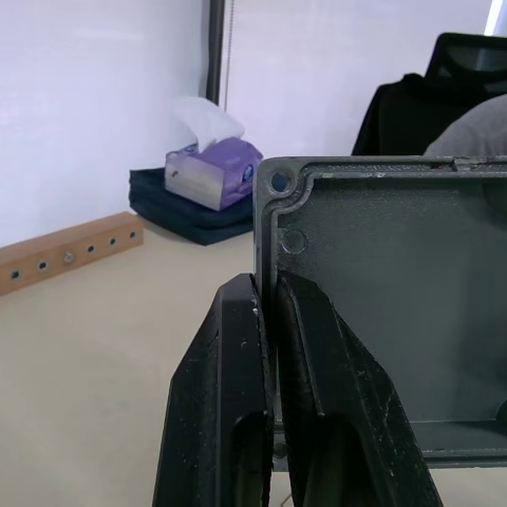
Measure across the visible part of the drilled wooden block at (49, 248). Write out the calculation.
Real span ≈ 4.4 cm
Opposite edges: (45, 235), (57, 273)
Apparent span = √((57 - 45)² + (273 - 235)²) = 40 px
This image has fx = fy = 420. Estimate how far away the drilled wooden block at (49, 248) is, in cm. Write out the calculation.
Distance from the camera = focal length · real span / apparent span = 420 · 4.4 / 40 = 46.2 cm
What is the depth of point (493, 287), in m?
0.11
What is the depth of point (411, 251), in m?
0.10
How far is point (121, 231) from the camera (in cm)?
50.0
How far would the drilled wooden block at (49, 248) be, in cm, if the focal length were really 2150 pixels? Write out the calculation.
Distance from the camera = focal length · real span / apparent span = 2150 · 4.4 / 40 = 236.5 cm
